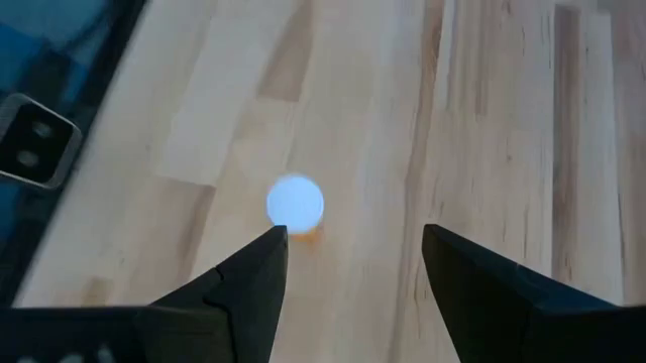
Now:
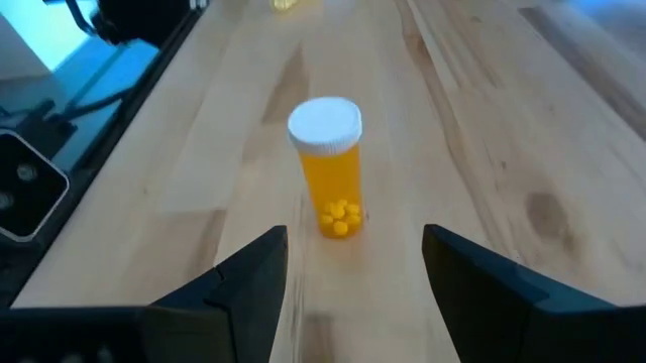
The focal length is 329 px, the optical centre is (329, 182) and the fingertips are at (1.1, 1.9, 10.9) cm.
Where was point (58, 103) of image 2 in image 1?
[52, 39]
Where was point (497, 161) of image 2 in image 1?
[438, 201]
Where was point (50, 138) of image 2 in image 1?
[52, 80]
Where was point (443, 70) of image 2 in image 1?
[442, 80]
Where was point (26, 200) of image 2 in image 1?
[45, 153]
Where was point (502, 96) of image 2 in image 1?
[478, 129]
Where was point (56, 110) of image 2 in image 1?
[51, 46]
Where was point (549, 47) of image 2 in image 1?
[551, 79]
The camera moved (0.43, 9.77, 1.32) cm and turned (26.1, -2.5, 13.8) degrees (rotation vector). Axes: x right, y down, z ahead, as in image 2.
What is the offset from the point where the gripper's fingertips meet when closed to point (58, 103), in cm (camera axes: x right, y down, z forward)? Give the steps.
In image 1: (52, 39)
Lens distortion: small
With the camera's turn undone = (52, 39) rotated by (-26.1, 2.5, -13.8) degrees = (80, 259)
Parallax in y = 259 − 103 = 156 px
Pixels from centre = 259 − 182 = 77 px
Depth = (focal length × move down − pixels from centre × move ahead) ÷ parallax = (329 × 9.77 − 77 × 1.32) ÷ 156 = (3214.33 − 101.64) ÷ 156 = 3112.69 ÷ 156 = 20.0 cm
Right of the camera ≈ -16.8 cm
Down from the camera ≈ -4.8 cm
From the fingertips = (right, down, depth) − fingertips = (-16.8, -4.8, 20.0) − (1.1, 1.9, 10.9) = (-17.9, -6.7, 9.1) cm
Would closing now pinch that exact spot? no
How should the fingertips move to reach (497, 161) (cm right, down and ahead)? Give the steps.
In image 1: (438, 201)
Lens distortion: small
With the camera's turn undone = (438, 201) rotated by (-26.1, 2.5, -13.8) degrees = (490, 333)
Parallax in y = 333 − 161 = 172 px
Pixels from centre = 333 − 182 = 151 px
Depth = (focal length × move down − pixels from centre × move ahead) ÷ parallax = (329 × 9.77 − 151 × 1.32) ÷ 172 = (3214.33 − 199.32) ÷ 172 = 3015.01 ÷ 172 = 17.5 cm
Right of the camera = (x − centre x) × depth ÷ focal length = (497 − 329) × 17.5 ÷ 329 = 8.9 cm
Down from the camera = (y − centre y) × depth ÷ focal length = (161 − 182) × 17.5 ÷ 329 = -1.1 cm
From the fingertips = (right, down, depth) − fingertips = (8.9, -1.1, 17.5) − (1.1, 1.9, 10.9) = (7.8, -3.0, 6.6) cm
Would closing now pinch that exact spot? no
